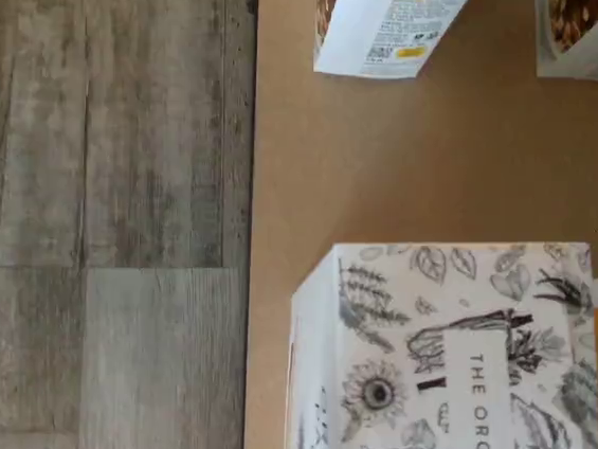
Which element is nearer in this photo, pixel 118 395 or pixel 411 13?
pixel 411 13

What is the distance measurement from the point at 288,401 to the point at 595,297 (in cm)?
14.7

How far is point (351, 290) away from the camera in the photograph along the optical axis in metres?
0.152

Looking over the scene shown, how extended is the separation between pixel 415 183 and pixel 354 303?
20.7 centimetres

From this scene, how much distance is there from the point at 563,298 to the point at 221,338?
0.895 feet

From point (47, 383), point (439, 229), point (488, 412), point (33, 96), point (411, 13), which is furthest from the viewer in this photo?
point (33, 96)

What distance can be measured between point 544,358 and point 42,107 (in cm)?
35.9

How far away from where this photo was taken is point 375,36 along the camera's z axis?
30.6cm

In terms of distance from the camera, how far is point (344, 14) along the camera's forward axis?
0.288 m

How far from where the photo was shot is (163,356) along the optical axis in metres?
0.390

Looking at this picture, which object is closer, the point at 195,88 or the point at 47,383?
the point at 47,383

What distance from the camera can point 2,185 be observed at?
0.400 meters

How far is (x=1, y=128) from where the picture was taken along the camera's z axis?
0.407m

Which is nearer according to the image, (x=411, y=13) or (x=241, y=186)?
(x=411, y=13)

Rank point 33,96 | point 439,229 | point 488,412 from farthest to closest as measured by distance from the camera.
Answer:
point 33,96, point 439,229, point 488,412

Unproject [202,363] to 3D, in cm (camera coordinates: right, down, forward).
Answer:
(-5.9, 8.5, 39.2)

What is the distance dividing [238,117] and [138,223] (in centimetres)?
9.6

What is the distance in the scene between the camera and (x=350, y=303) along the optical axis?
151 mm

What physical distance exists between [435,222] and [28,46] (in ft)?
0.931

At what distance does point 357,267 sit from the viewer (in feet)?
0.502

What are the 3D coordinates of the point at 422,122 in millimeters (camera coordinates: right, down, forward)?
(69, -57, 355)

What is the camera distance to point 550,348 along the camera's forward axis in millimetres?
149

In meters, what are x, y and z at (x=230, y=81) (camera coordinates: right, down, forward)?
(-0.046, -0.096, 0.427)
